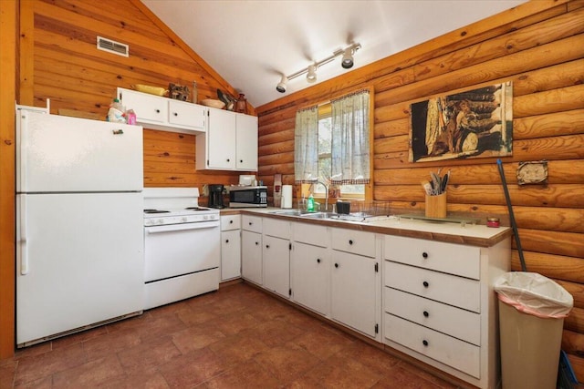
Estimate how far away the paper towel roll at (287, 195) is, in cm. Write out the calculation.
Endpoints: (287, 184), (286, 208)
Real span ≈ 29.4 cm
Span in pixels = √((287 − 286)² + (208 − 184)²) = 24 px
Focal length ≈ 270 px
Distance from the camera = focal length × real span ÷ span in pixels = 270 × 29.4 ÷ 24 = 330.8 cm
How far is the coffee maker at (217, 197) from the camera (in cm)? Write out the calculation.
Endpoints: (216, 184), (216, 208)
Real span ≈ 31.4 cm
Span in pixels = 208 − 184 = 24 px
Distance from the camera = focal length × real span ÷ span in pixels = 270 × 31.4 ÷ 24 = 353.2 cm
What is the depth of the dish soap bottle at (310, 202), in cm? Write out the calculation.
Endpoints: (310, 193), (310, 211)
Real span ≈ 20.6 cm
Span in pixels = 211 − 193 = 18 px
Distance from the camera = focal length × real span ÷ span in pixels = 270 × 20.6 ÷ 18 = 309.0 cm
